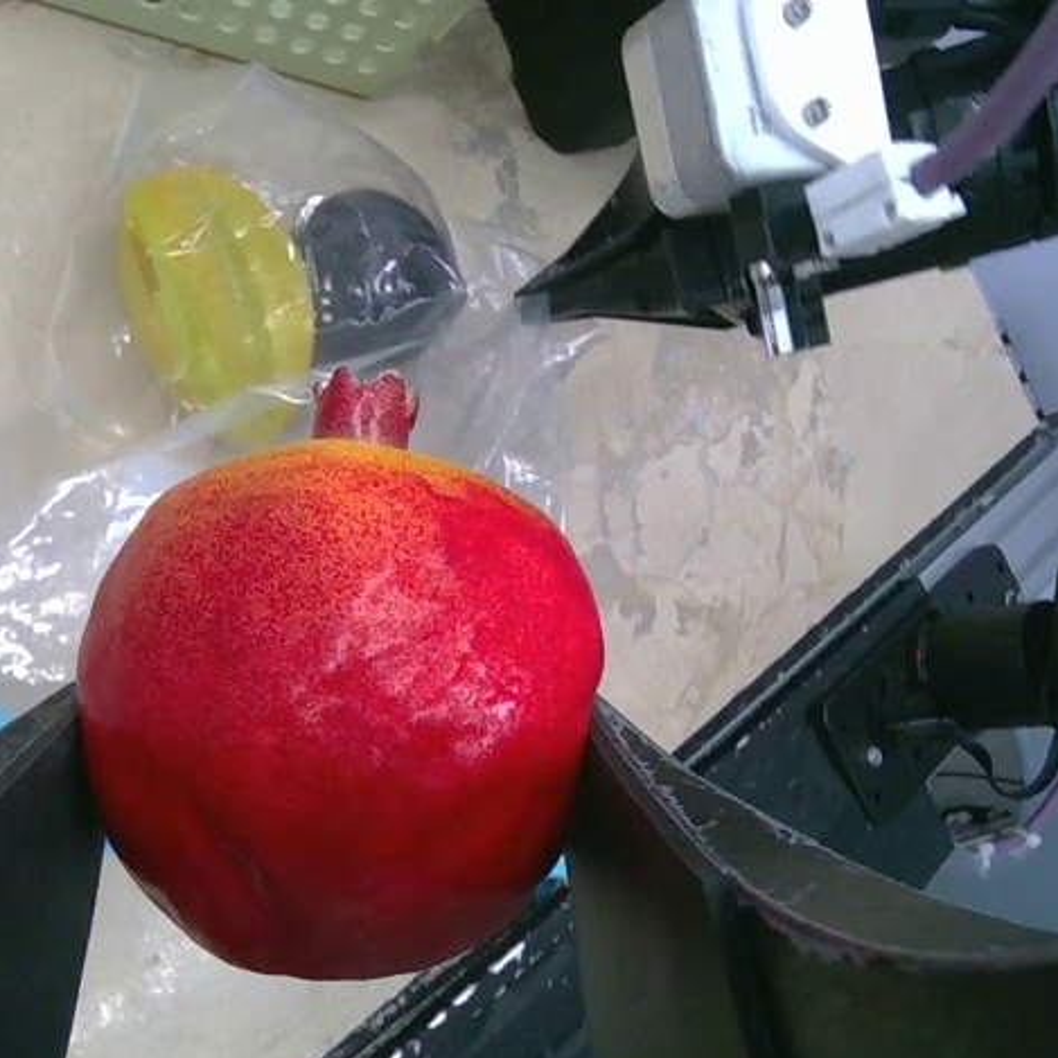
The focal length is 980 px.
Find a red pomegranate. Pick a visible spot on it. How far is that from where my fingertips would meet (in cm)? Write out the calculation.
Where the fingertips would meet: at (341, 707), depth ~ 14.8 cm
Red pomegranate: at (341, 702), depth ~ 10.6 cm
Ahead = object depth - fingertip depth = 10.6 - 14.8 = -4.2 cm
Right of the fingertips ~ 0.2 cm
Down from the fingertips ~ -0.7 cm
Straight-line distance = sqrt(ahead**2 + right**2 + down**2) = sqrt((-4.2)**2 + 0.2**2 + (-0.7)**2) = 4.3 cm
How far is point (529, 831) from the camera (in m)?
0.117
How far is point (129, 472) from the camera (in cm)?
33.8
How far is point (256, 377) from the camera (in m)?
0.319
